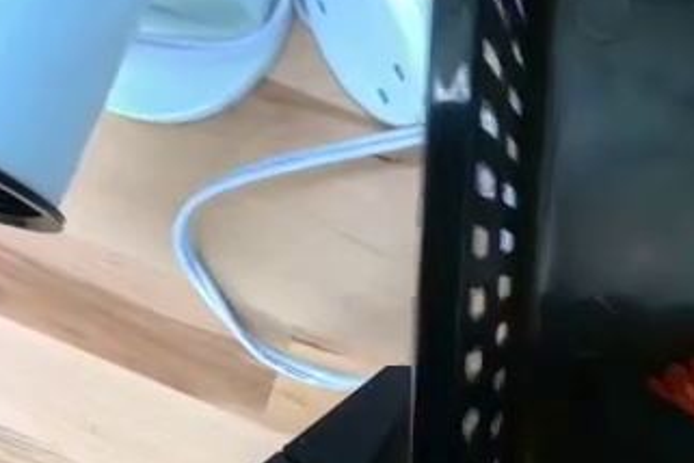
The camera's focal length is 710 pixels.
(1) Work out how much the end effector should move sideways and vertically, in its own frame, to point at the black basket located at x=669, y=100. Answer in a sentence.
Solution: To line the gripper up with the black basket located at x=669, y=100 in its own frame, it should move 0.029 m to the right and 0.041 m up.
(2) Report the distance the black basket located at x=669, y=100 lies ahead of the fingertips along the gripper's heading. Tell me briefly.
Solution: Close to 0.024 m.
